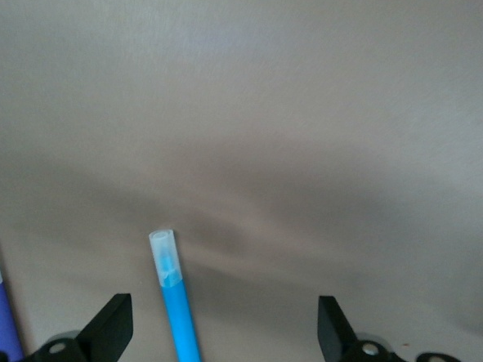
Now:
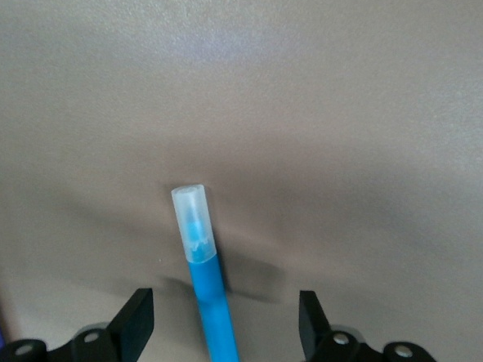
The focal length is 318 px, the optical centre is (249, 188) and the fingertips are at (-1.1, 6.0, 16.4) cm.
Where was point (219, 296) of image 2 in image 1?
[184, 310]
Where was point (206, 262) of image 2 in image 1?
[174, 286]
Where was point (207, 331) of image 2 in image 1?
[176, 339]
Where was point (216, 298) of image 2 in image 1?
[182, 311]
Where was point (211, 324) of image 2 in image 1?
[178, 333]
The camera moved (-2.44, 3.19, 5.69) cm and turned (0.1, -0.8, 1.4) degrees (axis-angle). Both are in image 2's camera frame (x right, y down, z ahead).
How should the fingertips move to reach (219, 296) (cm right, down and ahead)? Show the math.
Same point in image 1: (184, 310)
Lens distortion: small
Corrected for the turn = (184, 310) rotated by (-0.1, 0.8, -1.4) degrees = (192, 312)
Parallax in x = 192 - 219 = -27 px
Pixels from centre = 192 - 249 = -57 px
Depth = (focal length * move right - pixels from centre * move ahead) / parallax = (318 * (-2.44) - (-57) * 5.69) / (-27) = (-775.92 - (-324.33)) / (-27) = -451.59 / (-27) = 16.7 cm
Right of the camera = (x - centre x) * depth / focal length = (219 - 249) * 16.7 / 318 = -1.6 cm
Down from the camera = (y - centre y) * depth / focal length = (296 - 188) * 16.7 / 318 = 5.7 cm
From the fingertips = (right, down, depth) - fingertips = (-1.6, 5.7, 16.7) - (-1.1, 6.0, 16.4) = (-0.5, -0.3, 0.3) cm
Between the fingers? yes
